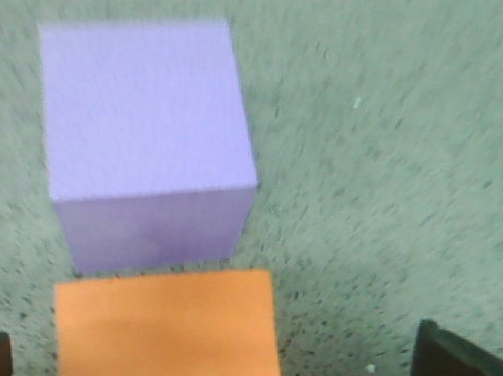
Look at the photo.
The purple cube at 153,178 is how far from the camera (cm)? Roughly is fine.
The camera is 16 cm from the purple cube at 153,178.
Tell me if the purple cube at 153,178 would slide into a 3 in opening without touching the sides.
Yes
